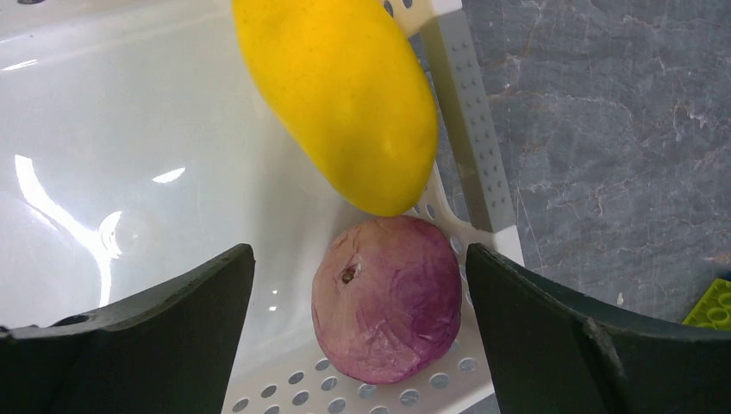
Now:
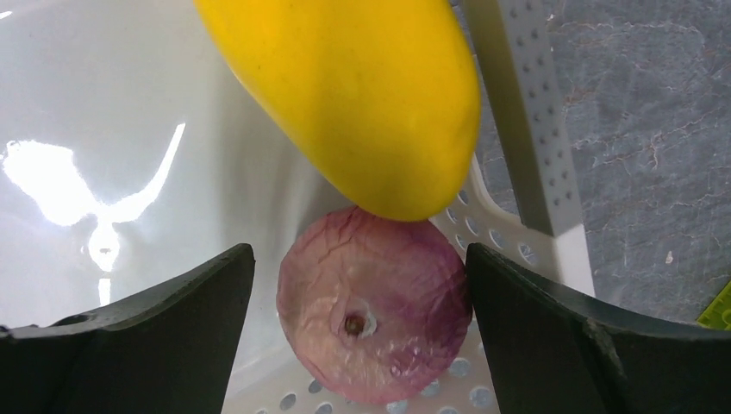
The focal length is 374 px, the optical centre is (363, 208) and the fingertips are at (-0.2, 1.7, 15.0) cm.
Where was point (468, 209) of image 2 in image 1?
[436, 222]
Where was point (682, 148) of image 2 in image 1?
[622, 201]
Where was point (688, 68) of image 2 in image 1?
[621, 135]
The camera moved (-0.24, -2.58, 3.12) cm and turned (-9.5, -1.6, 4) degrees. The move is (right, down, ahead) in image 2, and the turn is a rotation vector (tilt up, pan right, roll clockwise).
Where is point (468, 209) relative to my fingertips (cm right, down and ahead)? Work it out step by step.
Match in image 1: (436, 222)
Lens distortion: small
Corrected for the turn = (436, 222) rotated by (9.5, 1.6, -4) degrees = (446, 154)
Parallax in y = 154 − 209 = -55 px
Pixels from centre = 154 − 208 = -54 px
Depth = (focal length × move down − pixels from centre × move ahead) / parallax = (374 × (-2.58) − (-54) × 3.12) / (-55) = (-964.92 − (-168.48)) / (-55) = -796.44 / (-55) = 14.5 cm
Right of the camera = (x − centre x) × depth / focal length = (468 − 363) × 14.5 / 374 = 4.1 cm
Down from the camera = (y − centre y) × depth / focal length = (209 − 208) × 14.5 / 374 = 0.0 cm
From the fingertips = (right, down, depth) − fingertips = (4.1, 0.0, 14.5) − (-0.2, 1.7, 15.0) = (4.3, -1.7, -0.5) cm
If I closed now, would that point be between the fingertips? maybe
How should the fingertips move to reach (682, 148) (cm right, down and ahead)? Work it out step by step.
Match in image 1: (622, 201)
Lens distortion: small
Corrected for the turn = (622, 201) rotated by (9.5, 1.6, -4) degrees = (640, 118)
Parallax in x = 640 − 682 = -42 px
Pixels from centre = 640 − 363 = 277 px
Depth = (focal length × move right − pixels from centre × move ahead) / parallax = (374 × (-0.24) − 277 × 3.12) / (-42) = (-89.76 − 864.24) / (-42) = -954 / (-42) = 22.7 cm
Right of the camera ≈ 19.6 cm
Down from the camera ≈ -3.7 cm
From the fingertips = (right, down, depth) − fingertips = (19.6, -3.7, 22.7) − (-0.2, 1.7, 15.0) = (19.8, -5.4, 7.7) cm
If I closed now, would that point be between the fingertips? no
